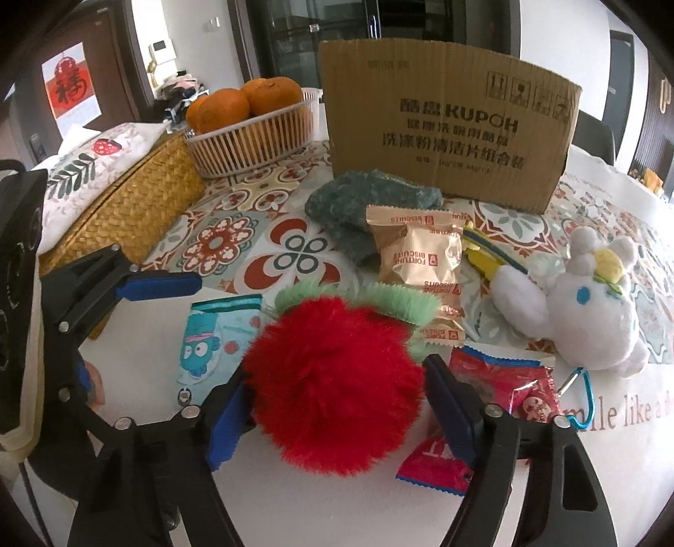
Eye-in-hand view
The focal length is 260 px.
| the surface at column 228, row 423 range from camera | 0.07 meters. |
| real distance the gold biscuit packet at column 421, row 261 to the wicker tissue box at column 135, row 211 | 0.28 meters. |
| farther from viewpoint the green knitted cloth at column 358, row 206 vs the fluffy red strawberry plush at column 337, row 379 | The green knitted cloth. |
| distance from the open cardboard box at column 447, row 139 to the green knitted cloth at column 358, row 206 | 0.10 meters. |
| viewer distance to the red snack packet at column 506, row 387 | 0.10 meters. |
